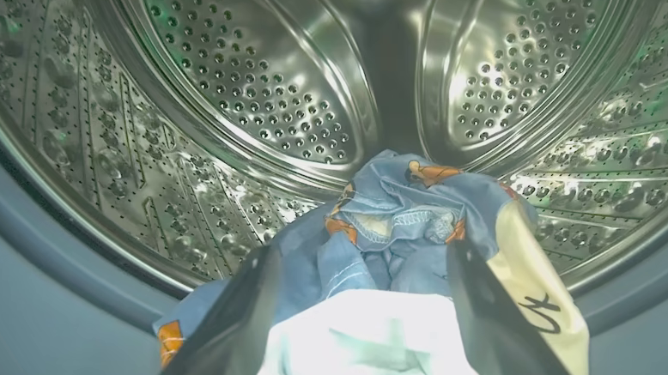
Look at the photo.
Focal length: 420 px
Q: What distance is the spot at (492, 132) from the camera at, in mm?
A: 445 mm
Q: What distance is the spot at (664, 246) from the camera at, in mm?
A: 168 mm
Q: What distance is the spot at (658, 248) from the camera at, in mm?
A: 170 mm
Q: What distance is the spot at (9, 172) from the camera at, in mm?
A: 176 mm
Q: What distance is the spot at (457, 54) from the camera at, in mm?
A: 419 mm
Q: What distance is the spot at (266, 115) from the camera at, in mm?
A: 469 mm
